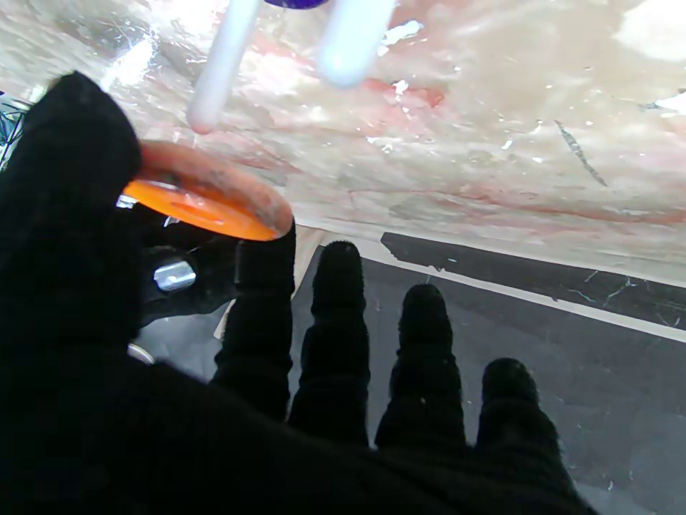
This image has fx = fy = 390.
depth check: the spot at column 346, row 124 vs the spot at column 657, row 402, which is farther spot at column 657, row 402
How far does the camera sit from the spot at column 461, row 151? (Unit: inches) 11.6
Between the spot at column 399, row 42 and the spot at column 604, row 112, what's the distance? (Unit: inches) 4.4
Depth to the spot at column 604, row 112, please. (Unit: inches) 8.2
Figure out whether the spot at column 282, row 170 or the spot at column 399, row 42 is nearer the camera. spot at column 399, row 42
